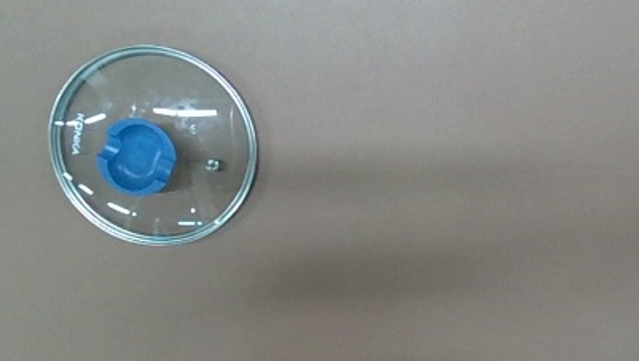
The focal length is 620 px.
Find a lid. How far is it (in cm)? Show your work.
Position in the image: (152, 144)
Edges: (51, 144), (256, 144)
Span in the image = 256 - 51 = 205 px
True span ≈ 17.5 cm
Depth = focal length · true span / span in the image = 620 · 17.5 / 205 = 52.9 cm
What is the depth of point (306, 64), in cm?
53.0
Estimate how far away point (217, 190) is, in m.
0.551
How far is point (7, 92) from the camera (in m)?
0.520
